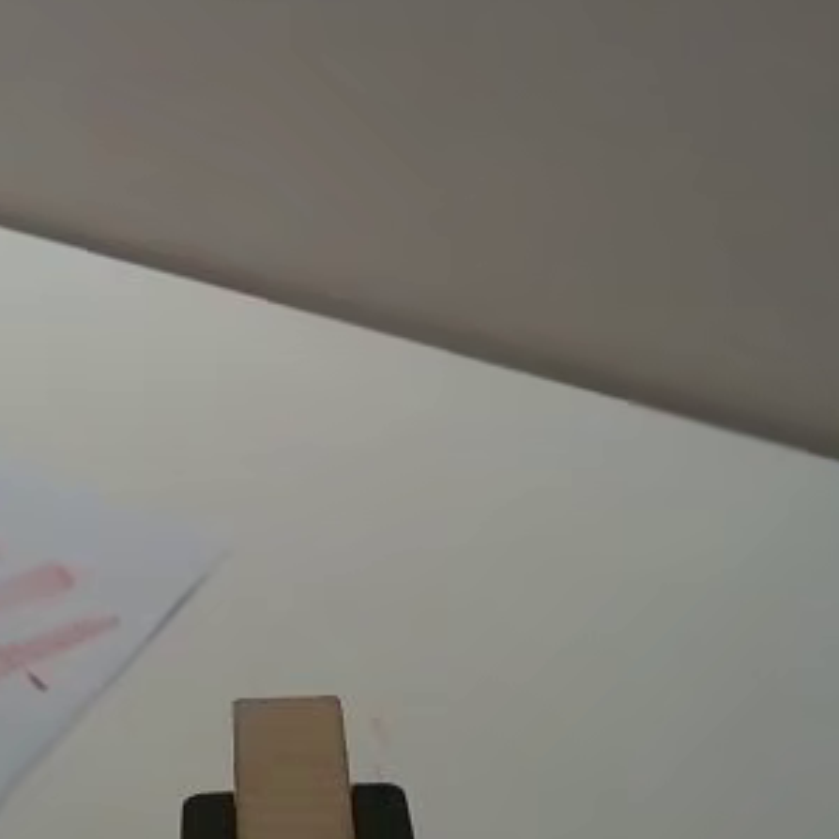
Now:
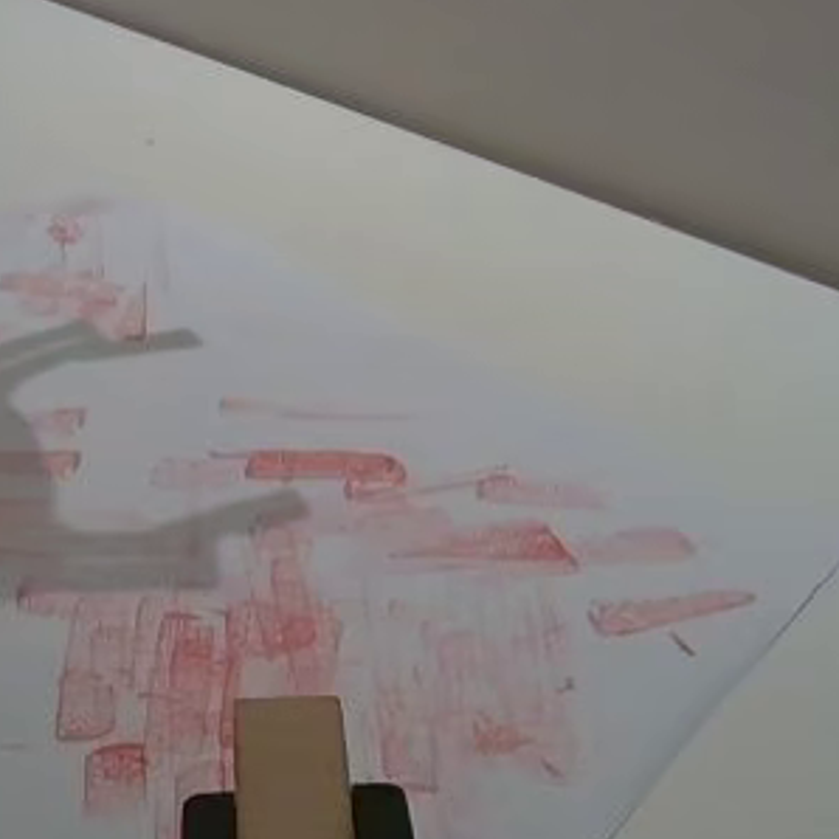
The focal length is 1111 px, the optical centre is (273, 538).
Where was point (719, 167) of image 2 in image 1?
[157, 198]
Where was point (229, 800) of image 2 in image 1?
on the gripper
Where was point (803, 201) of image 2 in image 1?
[231, 221]
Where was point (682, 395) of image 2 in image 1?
[96, 430]
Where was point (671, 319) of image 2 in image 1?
[104, 354]
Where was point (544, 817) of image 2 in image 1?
out of view
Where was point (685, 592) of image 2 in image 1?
[54, 628]
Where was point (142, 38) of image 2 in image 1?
out of view
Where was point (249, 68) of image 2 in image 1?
out of view
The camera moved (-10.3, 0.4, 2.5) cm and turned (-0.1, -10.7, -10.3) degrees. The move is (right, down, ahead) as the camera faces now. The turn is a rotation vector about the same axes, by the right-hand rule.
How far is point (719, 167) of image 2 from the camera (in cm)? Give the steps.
Match in image 1: (157, 198)
Lens distortion: small
Without the rotation = (157, 198) rotated by (0.1, 10.7, 10.3) degrees = (427, 198)
Parallax in x = 427 − 719 = -292 px
Pixels from centre = 427 − 273 = 154 px
Depth = (focal length × move right − pixels from centre × move ahead) ÷ parallax = (1111 × (-10.3) − 154 × 2.5) ÷ (-292) = (-11443.3 − 385) ÷ (-292) = -11828.3 ÷ (-292) = 40.5 cm
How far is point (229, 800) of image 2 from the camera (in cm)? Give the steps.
Match in image 1: it moves with the camera, so can't triangulate
Depth by eye ≈ 16.3 cm
